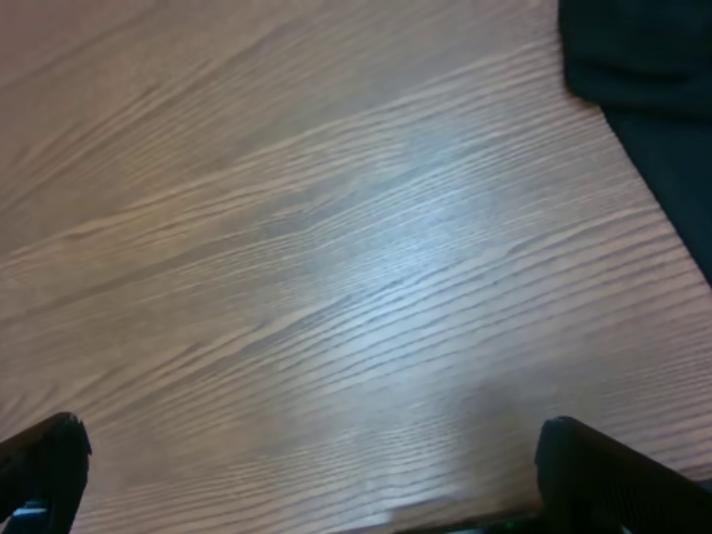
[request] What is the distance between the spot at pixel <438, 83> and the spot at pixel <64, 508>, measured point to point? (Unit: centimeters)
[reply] 43.1
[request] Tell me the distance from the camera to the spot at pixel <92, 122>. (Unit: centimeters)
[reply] 51.8
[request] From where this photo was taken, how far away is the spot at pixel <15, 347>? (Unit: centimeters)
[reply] 50.9
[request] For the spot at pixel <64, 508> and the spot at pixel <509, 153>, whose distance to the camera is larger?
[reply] spot at pixel <509, 153>
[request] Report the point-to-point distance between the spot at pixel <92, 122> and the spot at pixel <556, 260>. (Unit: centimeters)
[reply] 50.0
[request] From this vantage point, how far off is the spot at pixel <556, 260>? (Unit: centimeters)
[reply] 40.2
